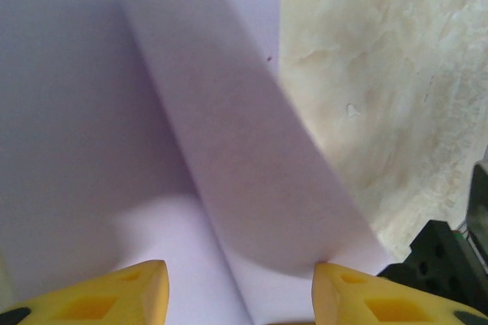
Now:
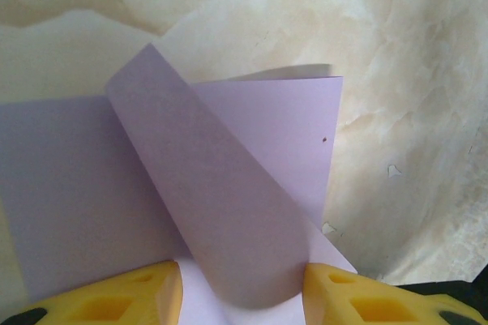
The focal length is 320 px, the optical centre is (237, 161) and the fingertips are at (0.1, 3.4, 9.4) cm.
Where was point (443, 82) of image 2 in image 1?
[393, 26]
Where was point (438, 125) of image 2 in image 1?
[393, 69]
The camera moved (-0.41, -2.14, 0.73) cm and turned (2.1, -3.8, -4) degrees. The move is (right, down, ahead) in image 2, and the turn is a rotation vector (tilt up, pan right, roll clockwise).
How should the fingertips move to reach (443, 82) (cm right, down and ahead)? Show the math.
In image 1: (393, 26)
Lens distortion: small
With the camera's turn undone = (393, 26) rotated by (-2.1, 3.8, 4) degrees = (427, 47)
Parallax in y = 47 - 82 = -35 px
Pixels from centre = 47 - 161 = -114 px
Depth = (focal length * move down - pixels from centre * move ahead) / parallax = (320 * (-2.14) - (-114) * 0.73) / (-35) = (-684.8 - (-83.22)) / (-35) = -601.58 / (-35) = 17.2 cm
Right of the camera = (x - centre x) * depth / focal length = (443 - 237) * 17.2 / 320 = 11.1 cm
Down from the camera = (y - centre y) * depth / focal length = (82 - 161) * 17.2 / 320 = -4.2 cm
Offset = (right, down, depth) - fingertips = (11.1, -4.2, 17.2) - (0.1, 3.4, 9.4) = (11.0, -7.6, 7.8) cm
Between the fingers? no
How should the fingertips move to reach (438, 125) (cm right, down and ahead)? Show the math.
In image 1: (393, 69)
Lens distortion: small
With the camera's turn undone = (393, 69) rotated by (-2.1, 3.8, 4) degrees = (424, 91)
Parallax in y = 91 - 125 = -34 px
Pixels from centre = 91 - 161 = -70 px
Depth = (focal length * move down - pixels from centre * move ahead) / parallax = (320 * (-2.14) - (-70) * 0.73) / (-34) = (-684.8 - (-51.1)) / (-34) = -633.7 / (-34) = 18.6 cm
Right of the camera = (x - centre x) * depth / focal length = (438 - 237) * 18.6 / 320 = 11.7 cm
Down from the camera = (y - centre y) * depth / focal length = (125 - 161) * 18.6 / 320 = -2.1 cm
Offset = (right, down, depth) - fingertips = (11.7, -2.1, 18.6) - (0.1, 3.4, 9.4) = (11.6, -5.5, 9.2) cm
Between the fingers? no
